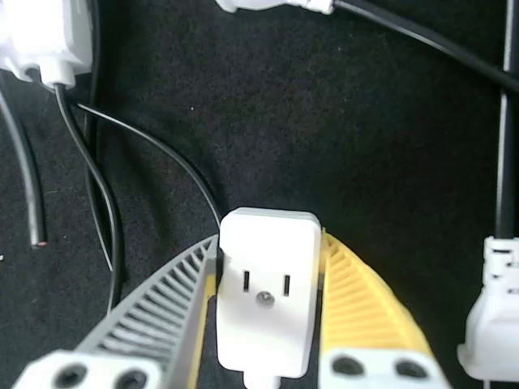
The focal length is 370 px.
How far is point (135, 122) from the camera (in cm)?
14.3
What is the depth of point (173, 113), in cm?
13.8
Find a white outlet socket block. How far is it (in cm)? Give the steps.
Pixel: (271, 247)
Endpoints: (217, 296), (314, 302)
Apparent size = √((314 − 217)² + (302 − 296)²) = 97 px
Real size ≈ 3.0 cm
Depth = focal length × real size / apparent size = 370 × 3.0 / 97 = 11.4 cm
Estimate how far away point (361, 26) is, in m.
0.118
